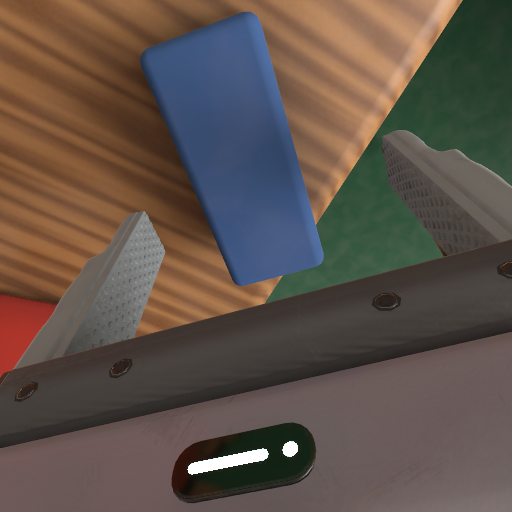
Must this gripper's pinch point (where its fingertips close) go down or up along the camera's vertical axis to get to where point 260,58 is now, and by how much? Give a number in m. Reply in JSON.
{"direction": "up", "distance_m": 0.057}

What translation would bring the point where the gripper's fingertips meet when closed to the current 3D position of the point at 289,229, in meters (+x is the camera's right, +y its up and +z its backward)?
(0.013, -0.013, -0.025)

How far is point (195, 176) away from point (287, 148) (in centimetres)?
4.7

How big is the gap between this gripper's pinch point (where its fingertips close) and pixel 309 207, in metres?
0.032

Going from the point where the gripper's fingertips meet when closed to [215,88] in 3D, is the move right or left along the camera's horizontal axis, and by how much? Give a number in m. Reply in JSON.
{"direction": "left", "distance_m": 0.022}

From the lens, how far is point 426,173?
0.127 m

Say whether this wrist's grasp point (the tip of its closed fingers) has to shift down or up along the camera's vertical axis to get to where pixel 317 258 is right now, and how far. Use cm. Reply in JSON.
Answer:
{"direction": "down", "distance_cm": 2.8}

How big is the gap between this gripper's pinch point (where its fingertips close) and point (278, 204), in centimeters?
1.9

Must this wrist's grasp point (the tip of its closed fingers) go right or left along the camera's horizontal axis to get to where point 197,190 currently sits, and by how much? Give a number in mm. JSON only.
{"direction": "left", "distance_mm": 34}

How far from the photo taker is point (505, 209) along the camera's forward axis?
3.79 inches

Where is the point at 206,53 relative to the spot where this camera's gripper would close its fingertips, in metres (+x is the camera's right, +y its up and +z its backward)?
(-0.025, 0.058, 0.018)

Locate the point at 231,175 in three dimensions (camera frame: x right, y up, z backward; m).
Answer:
(-0.012, 0.039, -0.193)

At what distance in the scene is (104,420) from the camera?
0.067 m

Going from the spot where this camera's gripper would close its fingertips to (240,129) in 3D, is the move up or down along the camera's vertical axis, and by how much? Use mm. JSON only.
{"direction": "up", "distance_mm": 31}

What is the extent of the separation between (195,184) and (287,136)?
5.0 centimetres

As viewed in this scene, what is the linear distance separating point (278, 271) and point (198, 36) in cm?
12.1

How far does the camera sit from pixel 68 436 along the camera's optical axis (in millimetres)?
65

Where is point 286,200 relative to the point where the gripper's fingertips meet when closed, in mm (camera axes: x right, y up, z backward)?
(11, 1, -17)

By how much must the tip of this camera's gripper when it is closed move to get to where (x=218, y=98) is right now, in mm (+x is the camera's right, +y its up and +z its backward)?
(-21, 43, 9)

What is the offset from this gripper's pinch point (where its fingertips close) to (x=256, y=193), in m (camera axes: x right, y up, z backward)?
(-0.004, 0.004, -0.015)
